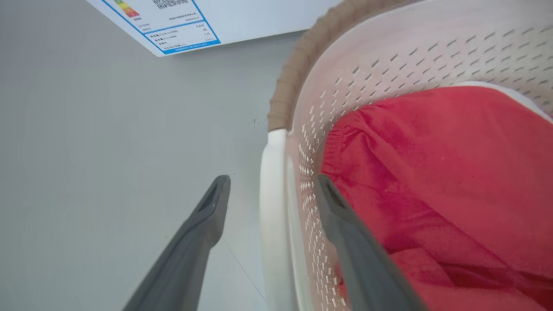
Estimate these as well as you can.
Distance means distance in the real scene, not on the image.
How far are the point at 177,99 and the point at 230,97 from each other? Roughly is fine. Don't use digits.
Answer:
Seven centimetres
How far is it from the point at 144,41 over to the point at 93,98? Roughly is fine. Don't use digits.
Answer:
Fifteen centimetres
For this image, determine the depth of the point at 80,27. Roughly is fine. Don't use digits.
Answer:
Twenty-nine centimetres
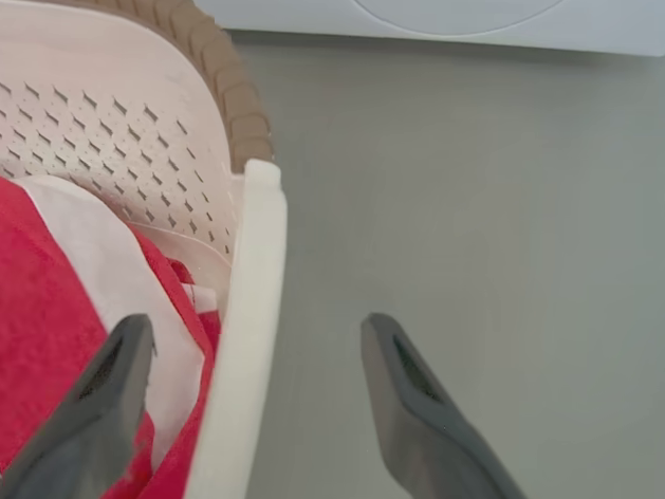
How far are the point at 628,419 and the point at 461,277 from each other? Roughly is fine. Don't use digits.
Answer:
Nine centimetres
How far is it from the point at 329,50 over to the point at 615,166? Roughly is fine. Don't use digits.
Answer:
Sixteen centimetres
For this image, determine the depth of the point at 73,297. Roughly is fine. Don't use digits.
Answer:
Twenty centimetres
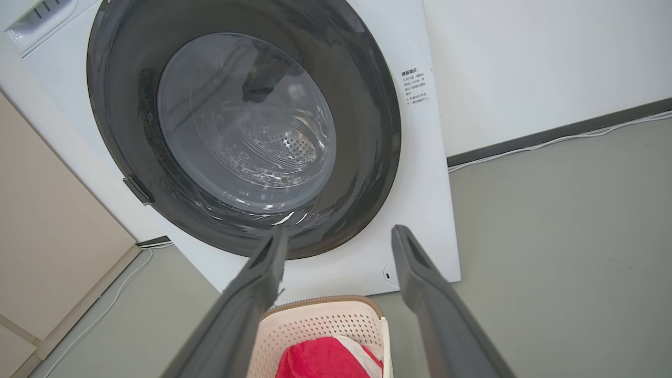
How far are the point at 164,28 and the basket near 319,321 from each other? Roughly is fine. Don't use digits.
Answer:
Fifty-seven centimetres
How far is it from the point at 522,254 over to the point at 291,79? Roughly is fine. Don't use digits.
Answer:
Sixty-one centimetres
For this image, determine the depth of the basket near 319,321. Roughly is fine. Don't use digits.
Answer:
Fifty-four centimetres
